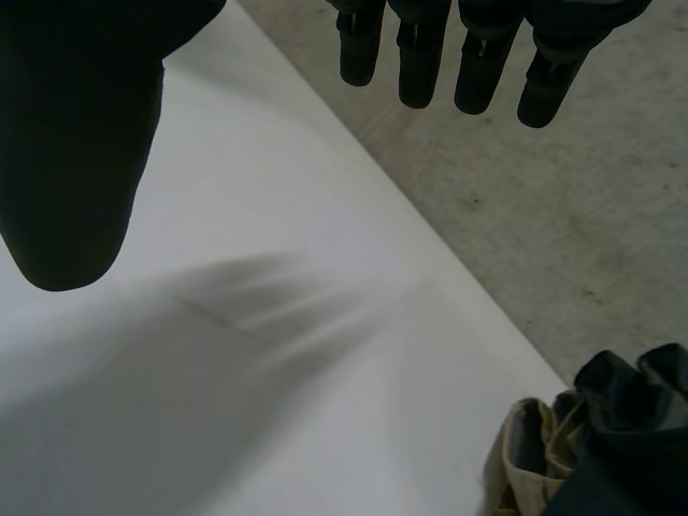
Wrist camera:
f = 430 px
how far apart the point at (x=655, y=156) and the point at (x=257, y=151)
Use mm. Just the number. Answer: 499
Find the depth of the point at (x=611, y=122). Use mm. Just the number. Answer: 551
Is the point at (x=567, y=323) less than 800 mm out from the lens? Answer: Yes.
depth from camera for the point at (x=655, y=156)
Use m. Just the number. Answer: 0.53
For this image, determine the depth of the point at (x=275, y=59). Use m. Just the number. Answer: 0.68
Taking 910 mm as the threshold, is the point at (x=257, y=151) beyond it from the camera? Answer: No.
